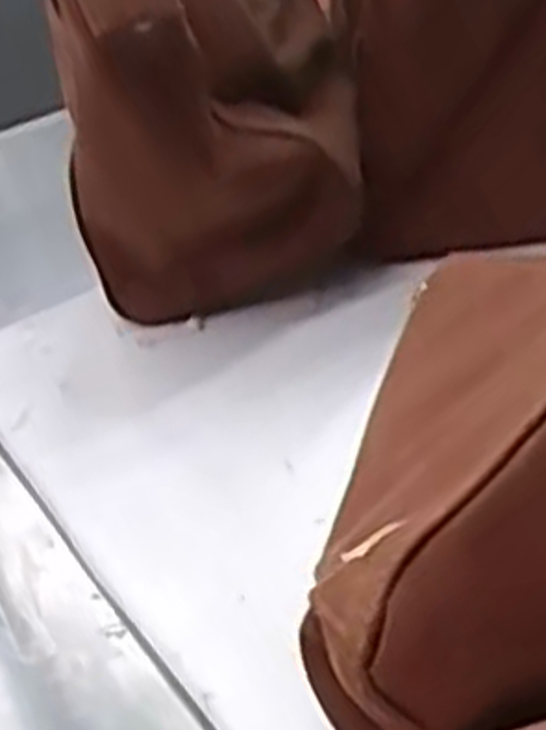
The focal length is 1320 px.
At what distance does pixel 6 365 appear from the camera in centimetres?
60.9

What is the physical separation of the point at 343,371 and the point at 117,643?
0.491 feet

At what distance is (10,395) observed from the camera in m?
0.60

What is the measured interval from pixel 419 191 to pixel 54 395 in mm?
192

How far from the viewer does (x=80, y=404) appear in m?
0.59

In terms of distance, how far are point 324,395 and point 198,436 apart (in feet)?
0.18

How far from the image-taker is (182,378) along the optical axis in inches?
22.94

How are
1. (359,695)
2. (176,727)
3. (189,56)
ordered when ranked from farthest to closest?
(189,56)
(176,727)
(359,695)

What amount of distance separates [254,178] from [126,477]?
0.15 m

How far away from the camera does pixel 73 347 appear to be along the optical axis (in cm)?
61.4

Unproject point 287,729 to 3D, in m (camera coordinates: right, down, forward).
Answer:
(0.005, 0.128, 0.457)

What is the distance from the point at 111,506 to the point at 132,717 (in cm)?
9.4

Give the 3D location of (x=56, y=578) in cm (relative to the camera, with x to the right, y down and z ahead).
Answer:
(-8.5, 8.4, 51.7)

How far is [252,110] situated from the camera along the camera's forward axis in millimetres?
611

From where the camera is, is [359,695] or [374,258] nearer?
[359,695]

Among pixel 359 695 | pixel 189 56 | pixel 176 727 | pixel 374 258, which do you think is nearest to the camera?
pixel 359 695

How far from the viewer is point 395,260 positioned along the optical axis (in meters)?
0.63

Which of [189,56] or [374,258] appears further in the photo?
[374,258]

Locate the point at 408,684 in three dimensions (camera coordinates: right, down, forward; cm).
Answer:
(2.8, 6.5, 26.5)

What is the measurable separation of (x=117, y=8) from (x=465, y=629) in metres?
0.33

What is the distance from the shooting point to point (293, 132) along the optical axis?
0.58 meters

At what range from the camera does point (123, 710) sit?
48.2cm

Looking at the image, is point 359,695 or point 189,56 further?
point 189,56
